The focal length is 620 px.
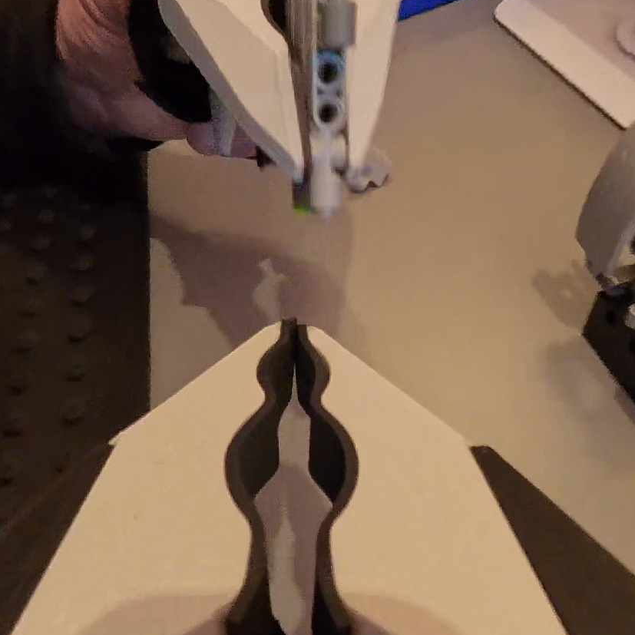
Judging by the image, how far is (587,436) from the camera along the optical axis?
239mm

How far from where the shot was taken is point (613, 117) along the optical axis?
37.5cm

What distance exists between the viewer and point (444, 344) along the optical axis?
0.276 metres

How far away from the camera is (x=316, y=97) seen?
0.139 meters

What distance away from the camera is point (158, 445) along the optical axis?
0.091 metres

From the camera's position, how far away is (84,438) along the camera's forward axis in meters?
0.233

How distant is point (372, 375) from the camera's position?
112 millimetres
